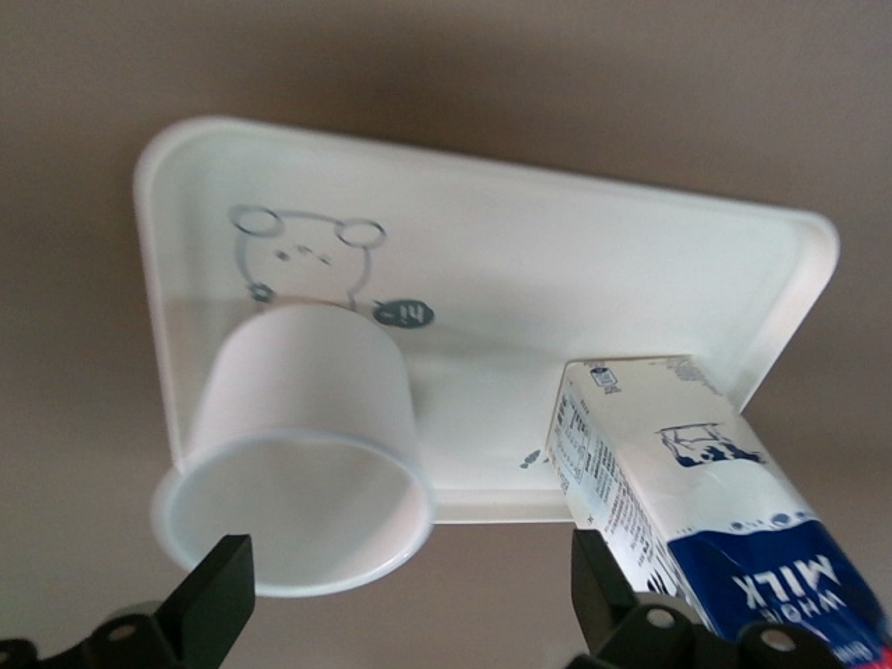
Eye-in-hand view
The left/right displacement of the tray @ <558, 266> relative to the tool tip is 2.4 inches to the right.
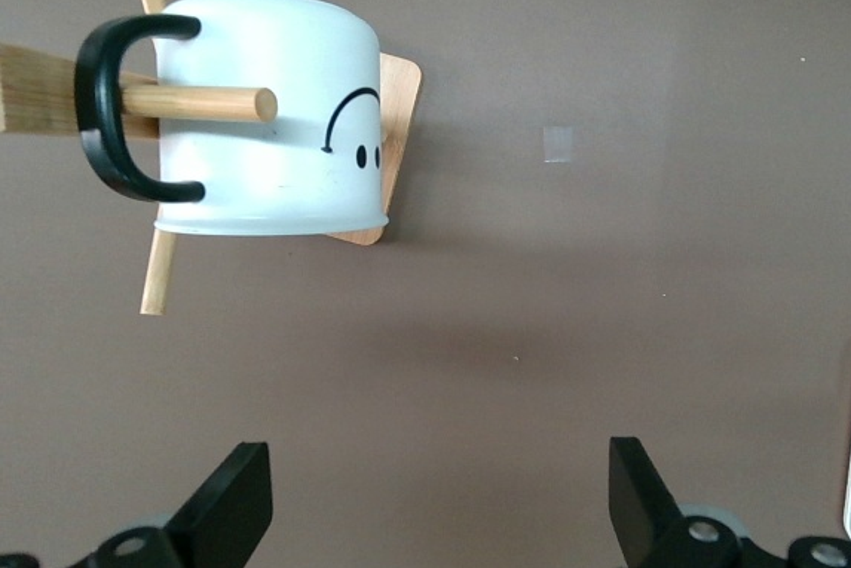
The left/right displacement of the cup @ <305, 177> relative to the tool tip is 2.1 inches to the left.
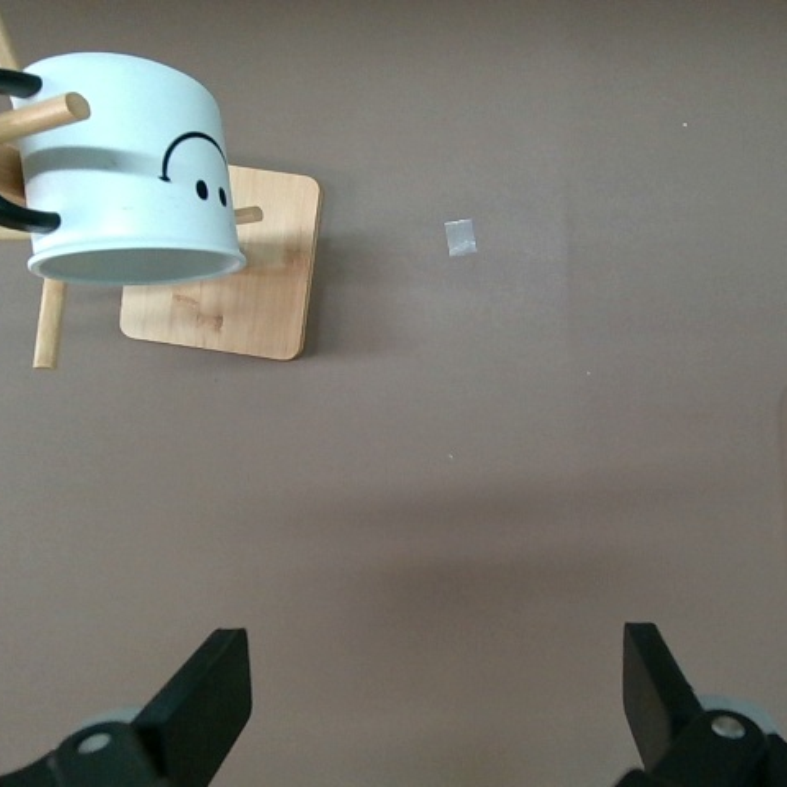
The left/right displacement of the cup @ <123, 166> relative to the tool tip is 5.6 inches to the left.
